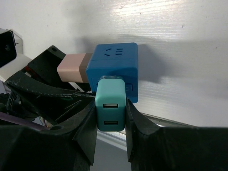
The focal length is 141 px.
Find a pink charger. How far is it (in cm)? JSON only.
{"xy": [72, 72], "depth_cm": 18.2}
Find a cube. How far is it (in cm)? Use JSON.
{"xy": [112, 68], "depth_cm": 15.3}
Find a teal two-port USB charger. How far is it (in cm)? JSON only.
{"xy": [110, 105], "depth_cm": 12.1}
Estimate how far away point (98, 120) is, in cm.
8.9
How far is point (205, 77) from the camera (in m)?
0.175
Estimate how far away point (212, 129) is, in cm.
3.5
